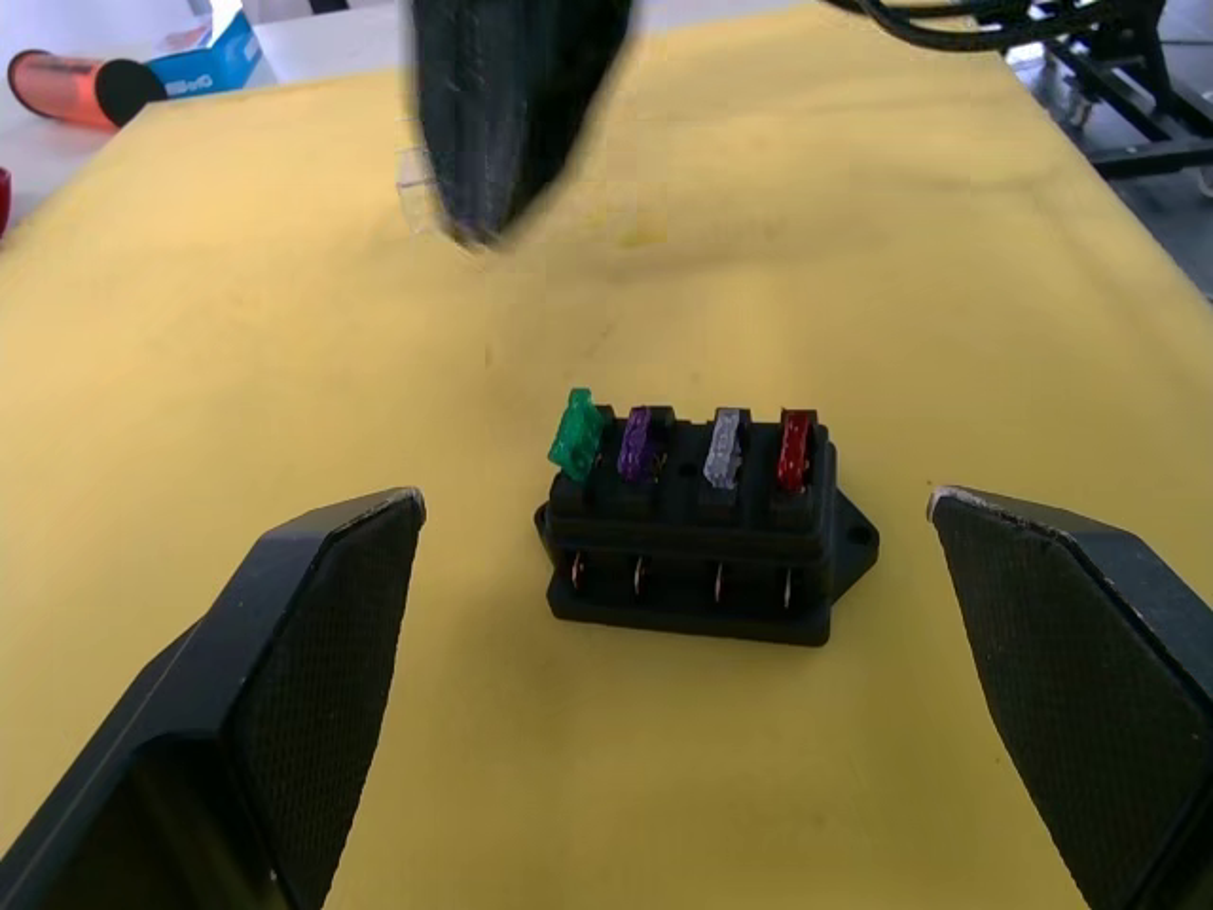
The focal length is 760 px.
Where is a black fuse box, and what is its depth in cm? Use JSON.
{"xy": [668, 550], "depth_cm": 15.5}
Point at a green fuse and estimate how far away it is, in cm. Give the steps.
Location: (575, 446)
Endpoints: (565, 473), (591, 400)
Span in the image = √((591 - 565)² + (473 - 400)²) = 77 px
True span ≈ 1.7 cm
Distance = focal length · true span / span in the image = 760 · 1.7 / 77 = 16.8 cm
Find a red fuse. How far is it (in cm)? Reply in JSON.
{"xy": [798, 425], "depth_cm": 15.4}
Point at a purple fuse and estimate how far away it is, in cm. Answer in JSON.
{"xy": [637, 454], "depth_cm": 15.7}
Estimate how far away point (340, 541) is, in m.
0.078
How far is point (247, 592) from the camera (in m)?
0.069
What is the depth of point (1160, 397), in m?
0.190
